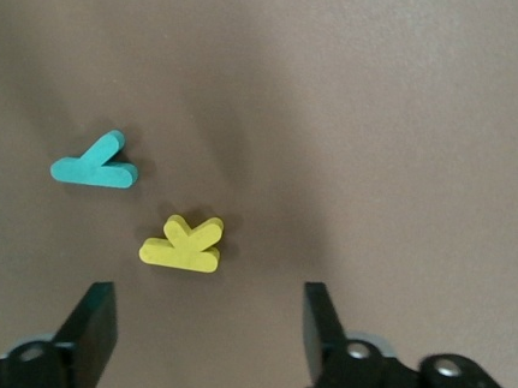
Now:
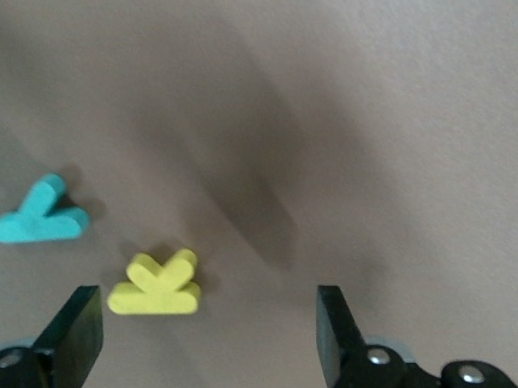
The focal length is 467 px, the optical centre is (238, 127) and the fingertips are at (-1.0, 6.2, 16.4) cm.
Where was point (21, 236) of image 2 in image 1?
[77, 178]
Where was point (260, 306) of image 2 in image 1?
[267, 278]
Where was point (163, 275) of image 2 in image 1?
[194, 236]
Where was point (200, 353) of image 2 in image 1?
[206, 312]
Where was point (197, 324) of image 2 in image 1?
[213, 284]
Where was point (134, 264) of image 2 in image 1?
[170, 221]
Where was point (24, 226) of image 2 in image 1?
[82, 170]
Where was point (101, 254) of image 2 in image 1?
[141, 208]
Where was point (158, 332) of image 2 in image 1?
[179, 284]
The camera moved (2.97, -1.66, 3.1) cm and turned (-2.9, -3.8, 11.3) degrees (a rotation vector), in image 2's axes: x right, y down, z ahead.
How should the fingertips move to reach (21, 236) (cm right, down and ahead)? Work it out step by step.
Match in image 1: (77, 178)
Lens distortion: small
With the camera's turn undone = (77, 178) rotated by (2.9, 3.8, -11.3) degrees = (122, 180)
Disparity in x = 122 - 21 = 101 px
Pixels from centre = 122 - 238 = -116 px
Depth = (focal length * move right - pixels from centre * move ahead) / disparity = (467 * 2.97 - (-116) * 3.1) / 101 = (1386.99 - (-359.6)) / 101 = 1746.59 / 101 = 17.3 cm
Right of the camera = (x - centre x) * depth / focal length = (21 - 238) * 17.3 / 467 = -8.0 cm
Down from the camera = (y - centre y) * depth / focal length = (236 - 127) * 17.3 / 467 = 4.0 cm
From the fingertips = (right, down, depth) - fingertips = (-8.0, 4.0, 17.3) - (-1.0, 6.2, 16.4) = (-7.0, -2.2, 0.9) cm
If I closed now, would that point be between the fingertips? no
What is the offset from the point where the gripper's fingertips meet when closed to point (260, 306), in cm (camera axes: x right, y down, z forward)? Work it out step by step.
Match in image 1: (267, 278)
Lens distortion: small
With the camera's turn undone = (267, 278) rotated by (2.9, 3.8, -11.3) degrees = (324, 242)
Disparity in x = 324 - 260 = 64 px
Pixels from centre = 324 - 238 = 86 px
Depth = (focal length * move right - pixels from centre * move ahead) / disparity = (467 * 2.97 - 86 * 3.1) / 64 = (1386.99 - 266.6) / 64 = 1120.39 / 64 = 17.5 cm
Right of the camera = (x - centre x) * depth / focal length = (260 - 238) * 17.5 / 467 = 0.8 cm
Down from the camera = (y - centre y) * depth / focal length = (306 - 127) * 17.5 / 467 = 6.7 cm
From the fingertips = (right, down, depth) - fingertips = (0.8, 6.7, 17.5) - (-1.0, 6.2, 16.4) = (1.8, 0.5, 1.1) cm
If I closed now, would that point be between the fingertips? maybe
